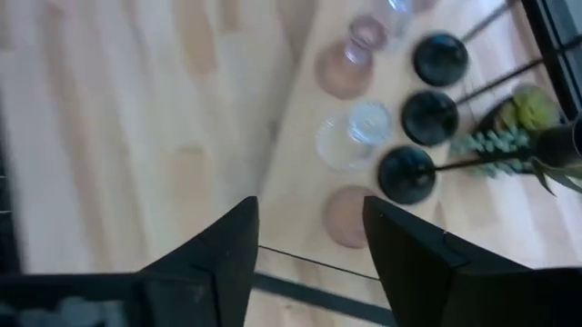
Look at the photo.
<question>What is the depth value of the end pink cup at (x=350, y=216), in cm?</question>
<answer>33.0</answer>
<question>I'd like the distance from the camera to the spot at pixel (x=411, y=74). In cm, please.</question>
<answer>35.8</answer>
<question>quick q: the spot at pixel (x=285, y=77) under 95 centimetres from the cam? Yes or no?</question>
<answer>yes</answer>
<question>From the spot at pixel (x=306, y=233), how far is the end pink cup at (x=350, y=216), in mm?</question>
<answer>53</answer>
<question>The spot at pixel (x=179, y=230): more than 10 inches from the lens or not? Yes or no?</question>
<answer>yes</answer>
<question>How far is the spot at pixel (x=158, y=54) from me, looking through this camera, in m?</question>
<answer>0.382</answer>
